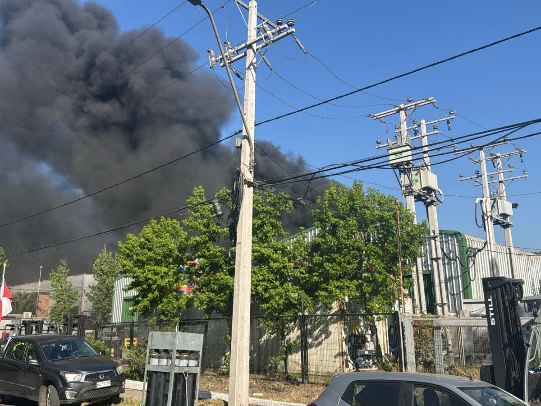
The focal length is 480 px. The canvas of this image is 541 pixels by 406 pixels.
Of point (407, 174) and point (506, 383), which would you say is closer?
point (506, 383)

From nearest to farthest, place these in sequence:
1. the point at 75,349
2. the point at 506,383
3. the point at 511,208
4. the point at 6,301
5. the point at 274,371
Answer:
the point at 506,383 < the point at 75,349 < the point at 274,371 < the point at 6,301 < the point at 511,208

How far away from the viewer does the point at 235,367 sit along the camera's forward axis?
10749mm

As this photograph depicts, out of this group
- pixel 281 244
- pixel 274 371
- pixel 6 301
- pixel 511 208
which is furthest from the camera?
pixel 511 208

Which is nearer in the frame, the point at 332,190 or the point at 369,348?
the point at 369,348

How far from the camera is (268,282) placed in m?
17.6

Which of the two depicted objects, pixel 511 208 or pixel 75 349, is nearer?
pixel 75 349

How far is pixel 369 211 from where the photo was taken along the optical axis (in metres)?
19.8

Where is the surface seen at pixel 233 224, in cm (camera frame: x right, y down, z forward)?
(-101, 58, 1286)

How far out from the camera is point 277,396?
12.1 m

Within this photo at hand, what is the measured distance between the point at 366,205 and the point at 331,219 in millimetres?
1735

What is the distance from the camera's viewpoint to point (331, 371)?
45.3 ft

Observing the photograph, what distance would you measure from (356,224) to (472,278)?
10.6 m

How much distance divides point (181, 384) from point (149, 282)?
10.5m

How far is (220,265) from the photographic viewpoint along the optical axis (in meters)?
18.3

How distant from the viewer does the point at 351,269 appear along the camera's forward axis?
1871 centimetres

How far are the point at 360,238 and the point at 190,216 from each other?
23.0 feet

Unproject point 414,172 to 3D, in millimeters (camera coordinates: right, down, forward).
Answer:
(7449, -1566, 24649)

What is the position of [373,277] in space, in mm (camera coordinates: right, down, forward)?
(4048, 2923, 18688)

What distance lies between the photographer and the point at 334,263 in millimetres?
18639

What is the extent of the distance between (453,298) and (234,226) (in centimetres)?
1735

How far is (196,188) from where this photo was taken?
20.0m

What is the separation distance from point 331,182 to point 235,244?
8.08 m
